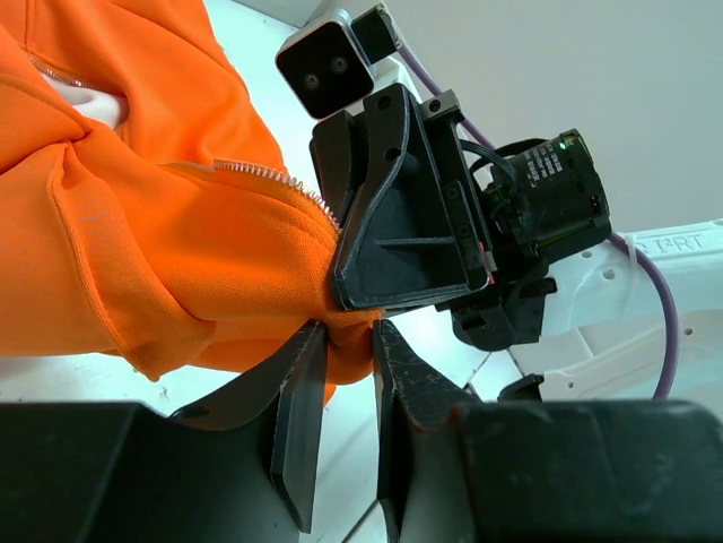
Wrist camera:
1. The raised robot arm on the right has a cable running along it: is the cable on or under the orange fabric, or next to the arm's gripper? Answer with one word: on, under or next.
Next
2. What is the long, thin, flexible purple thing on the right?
A cable
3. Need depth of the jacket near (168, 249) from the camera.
0.152 m
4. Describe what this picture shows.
A black robot gripper on a white arm holds a bright orange garment with a metal zipper above a white surface, while another pair of black gripper jaws reaches in from the bottom.
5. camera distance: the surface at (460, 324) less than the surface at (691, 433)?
no
